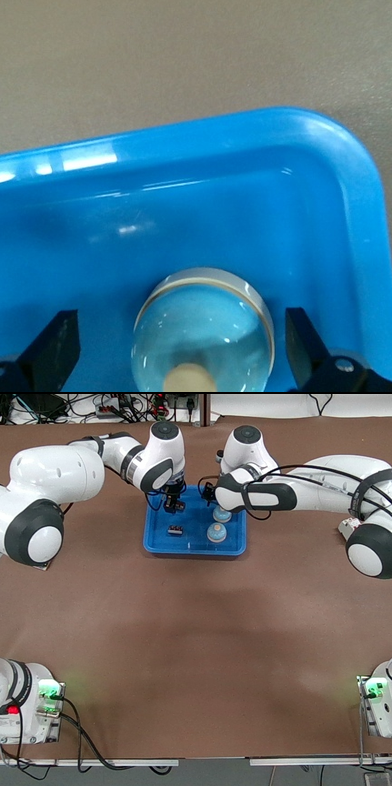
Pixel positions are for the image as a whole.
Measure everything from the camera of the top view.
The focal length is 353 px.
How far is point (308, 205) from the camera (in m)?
0.15
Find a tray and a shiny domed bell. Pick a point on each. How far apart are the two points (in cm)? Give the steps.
Tray: pixel (348, 177), depth ≈ 12.5 cm
Shiny domed bell: pixel (200, 339), depth ≈ 13.4 cm
Gap in the image plane ≈ 8.1 cm
Depth gap = 13.4 − 12.5 = 0.9 cm
Total distance = √(gap in the image plane² + depth gap²) = √(8.1² + 0.9²) = 8.1 cm
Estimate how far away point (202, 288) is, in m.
0.15
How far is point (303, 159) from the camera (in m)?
0.14
